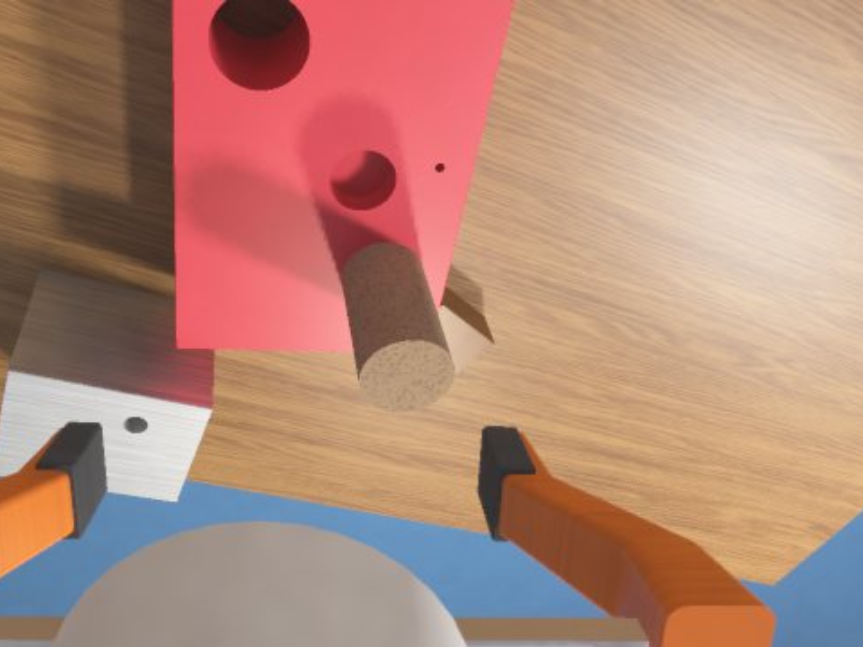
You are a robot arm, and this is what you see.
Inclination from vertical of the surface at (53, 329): 0°
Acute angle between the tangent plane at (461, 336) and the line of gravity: 90°
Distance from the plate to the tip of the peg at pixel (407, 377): 3 inches
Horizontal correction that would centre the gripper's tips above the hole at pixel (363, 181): 2 inches
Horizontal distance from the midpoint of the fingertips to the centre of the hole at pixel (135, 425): 6 inches
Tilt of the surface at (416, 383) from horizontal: 0°
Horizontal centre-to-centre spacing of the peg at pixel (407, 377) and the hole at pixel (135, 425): 5 inches
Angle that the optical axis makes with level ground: 49°
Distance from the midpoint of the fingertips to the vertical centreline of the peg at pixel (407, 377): 4 inches
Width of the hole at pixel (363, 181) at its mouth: 1 inch
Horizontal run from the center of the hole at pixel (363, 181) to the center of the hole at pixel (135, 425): 6 inches
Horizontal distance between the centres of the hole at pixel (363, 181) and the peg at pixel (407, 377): 2 inches
